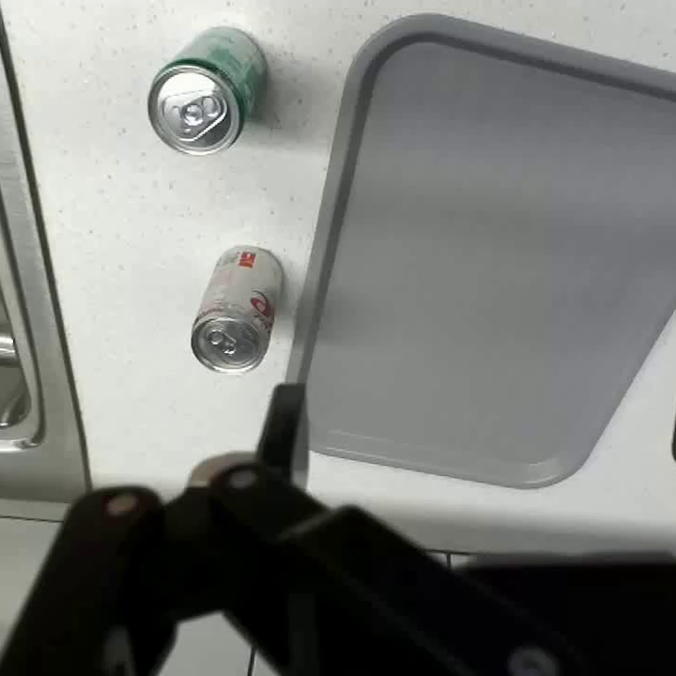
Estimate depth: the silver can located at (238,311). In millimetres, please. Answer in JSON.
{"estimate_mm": 488}

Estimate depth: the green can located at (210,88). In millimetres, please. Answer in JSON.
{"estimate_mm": 394}

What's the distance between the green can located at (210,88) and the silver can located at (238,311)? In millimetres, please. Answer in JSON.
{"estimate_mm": 157}

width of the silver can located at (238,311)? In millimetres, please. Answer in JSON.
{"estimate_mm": 56}

